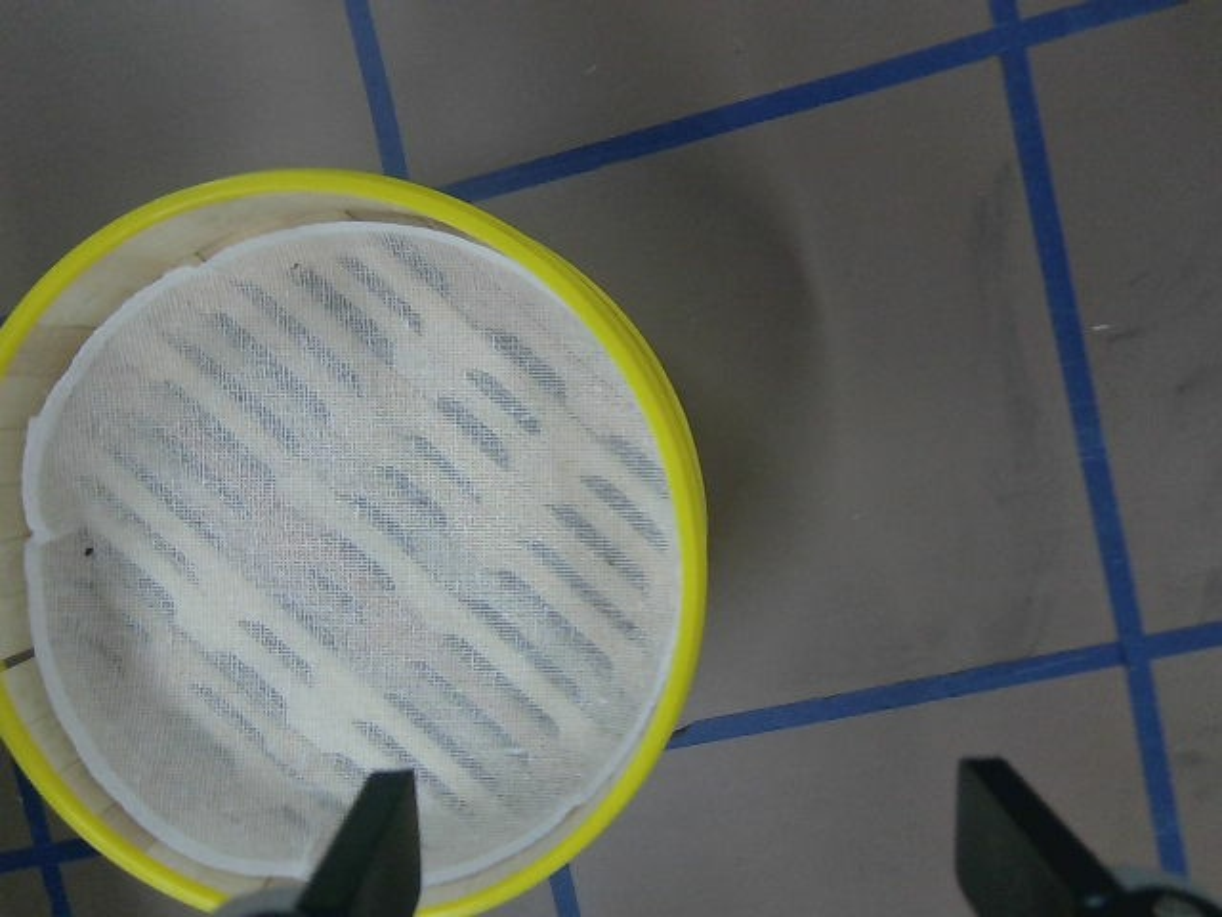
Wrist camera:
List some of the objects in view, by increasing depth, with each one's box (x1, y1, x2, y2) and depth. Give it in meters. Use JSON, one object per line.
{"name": "round yellow-rimmed basket", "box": [0, 170, 706, 915], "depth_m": 0.248}
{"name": "white mesh cloth", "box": [23, 224, 680, 885], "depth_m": 0.280}

